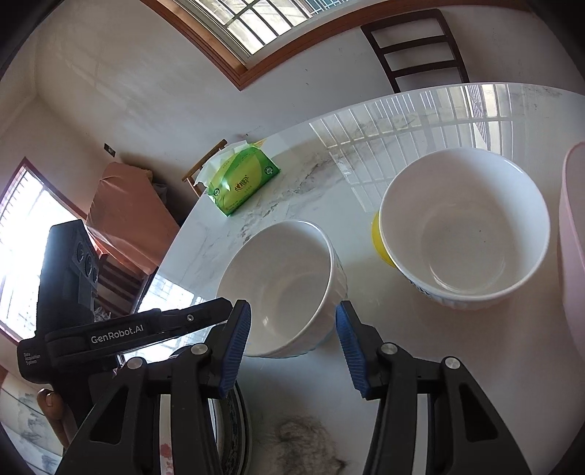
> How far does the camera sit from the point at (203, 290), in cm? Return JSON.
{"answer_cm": 32.2}
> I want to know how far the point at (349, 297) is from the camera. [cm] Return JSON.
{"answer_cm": 18.0}
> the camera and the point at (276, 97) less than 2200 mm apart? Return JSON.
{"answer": true}
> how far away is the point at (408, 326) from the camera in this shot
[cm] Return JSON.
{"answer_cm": 13.7}
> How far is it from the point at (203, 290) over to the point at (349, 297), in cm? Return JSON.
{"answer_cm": 23.4}
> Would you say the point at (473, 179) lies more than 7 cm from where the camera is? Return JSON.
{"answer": true}
